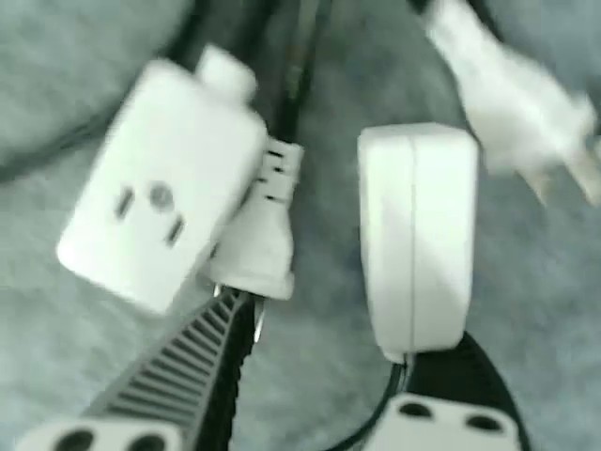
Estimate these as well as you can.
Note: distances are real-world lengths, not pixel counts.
> How far is the point at <301, 342> from the point at <140, 57>?
Approximately 3.1 inches.
> How far is the point at <324, 54> from the point at <580, 418>?
Approximately 4.6 inches.
> How far is the point at <318, 379> from the point at <55, 42>?
Approximately 4.0 inches.
> What is the depth value of the point at <140, 57>?
About 3.7 inches.
> State how much farther from the camera the point at <318, 379> is than the point at <324, 54>.
0.9 inches farther.
> Taking 3.2 inches as the threshold, is the point at <301, 342> beyond it from the camera?
yes
> Give me the range from the camera to the point at <580, 418>.
I'd say 4.5 inches.
